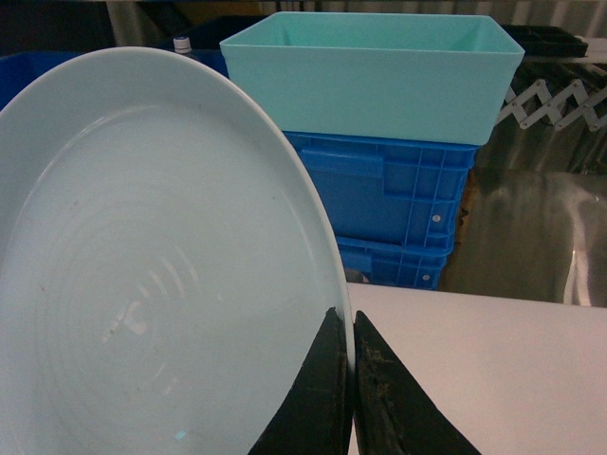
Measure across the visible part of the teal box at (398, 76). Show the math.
Real size ≈ 30.9 cm
Edges: (227, 69), (510, 81)
Apparent size = √((510 - 227)² + (81 - 69)²) = 283 px
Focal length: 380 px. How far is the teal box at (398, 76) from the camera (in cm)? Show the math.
Depth = focal length · real size / apparent size = 380 · 30.9 / 283 = 41.5 cm
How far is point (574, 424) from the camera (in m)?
0.394
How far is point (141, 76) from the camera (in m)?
0.120
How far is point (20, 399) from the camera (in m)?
0.139
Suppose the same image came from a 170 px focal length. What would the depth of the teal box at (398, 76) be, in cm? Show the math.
Depth = focal length · real size / apparent size = 170 · 30.9 / 283 = 18.6 cm
